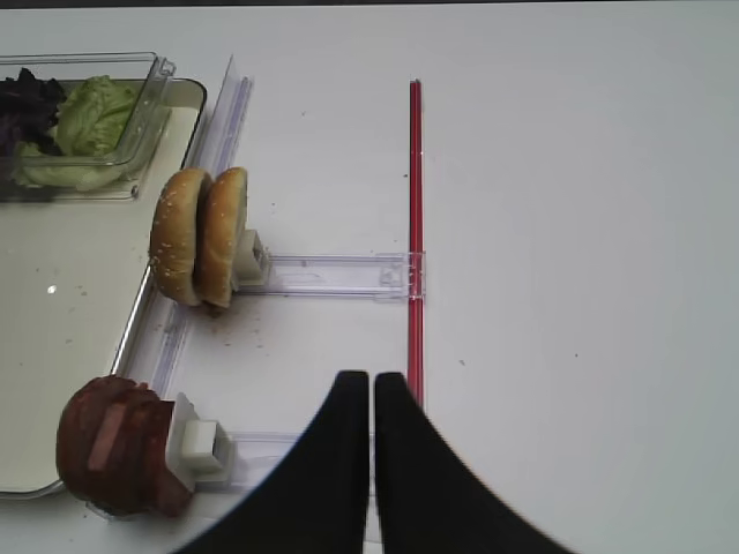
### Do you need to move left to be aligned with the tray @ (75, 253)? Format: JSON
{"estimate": true}

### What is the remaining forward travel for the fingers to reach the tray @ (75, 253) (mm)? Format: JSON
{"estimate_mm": 282}

